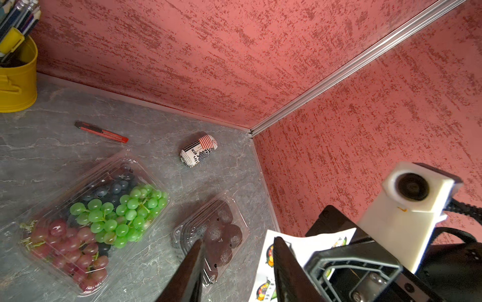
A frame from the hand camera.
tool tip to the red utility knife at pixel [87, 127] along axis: 29.5 centimeters.
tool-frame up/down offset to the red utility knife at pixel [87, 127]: 4.0 centimeters down.
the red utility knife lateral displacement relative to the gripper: 33.7 centimeters left.
